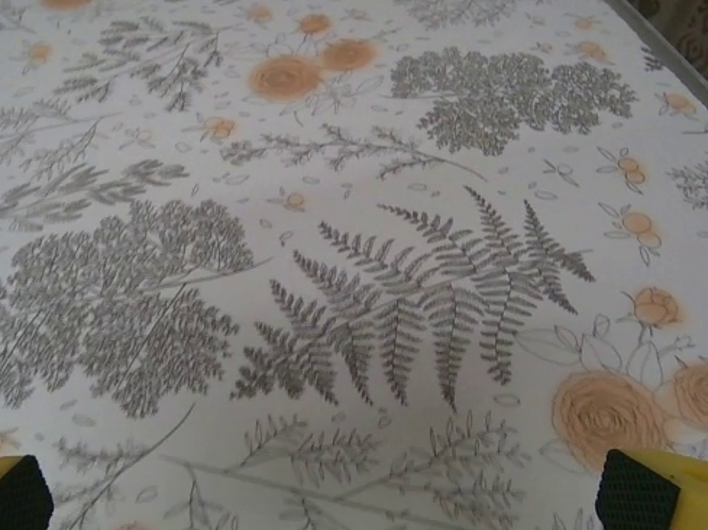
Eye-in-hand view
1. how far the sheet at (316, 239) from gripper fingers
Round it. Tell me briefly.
About 17 cm.
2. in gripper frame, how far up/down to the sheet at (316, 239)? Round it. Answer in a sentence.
It's 3 cm down in the gripper's frame.
